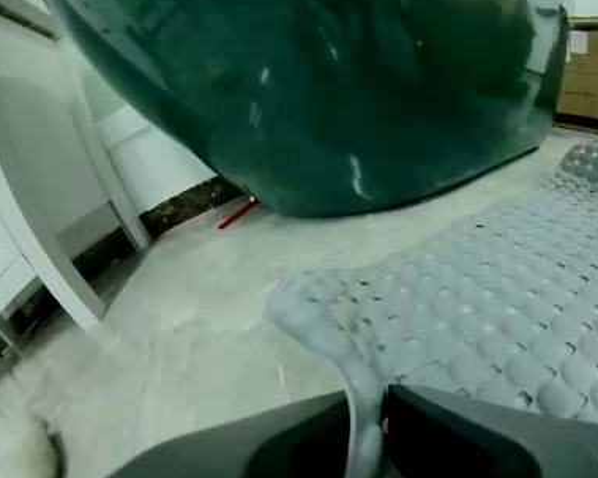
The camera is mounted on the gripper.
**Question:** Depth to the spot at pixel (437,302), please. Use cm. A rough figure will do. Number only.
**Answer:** 17

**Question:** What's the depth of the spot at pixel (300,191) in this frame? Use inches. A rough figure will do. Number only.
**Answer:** 15

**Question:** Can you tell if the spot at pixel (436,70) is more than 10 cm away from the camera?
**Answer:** Yes

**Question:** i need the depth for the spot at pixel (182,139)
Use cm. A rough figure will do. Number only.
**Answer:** 37

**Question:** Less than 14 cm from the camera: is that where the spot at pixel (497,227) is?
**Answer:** No

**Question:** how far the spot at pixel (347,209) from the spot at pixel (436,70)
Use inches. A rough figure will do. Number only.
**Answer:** 9

